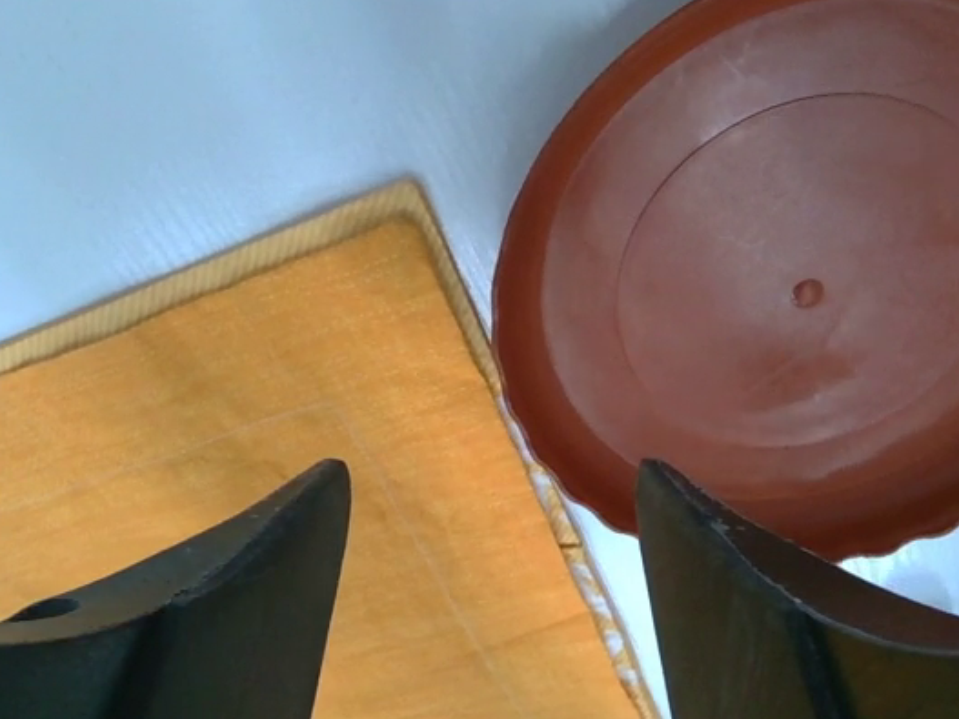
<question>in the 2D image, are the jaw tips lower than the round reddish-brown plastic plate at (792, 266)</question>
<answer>yes</answer>
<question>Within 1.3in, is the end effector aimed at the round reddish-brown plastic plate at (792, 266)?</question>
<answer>no</answer>
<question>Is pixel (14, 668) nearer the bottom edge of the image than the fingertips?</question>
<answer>yes</answer>
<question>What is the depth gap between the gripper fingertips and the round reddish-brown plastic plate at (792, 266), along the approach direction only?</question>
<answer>2.5in</answer>
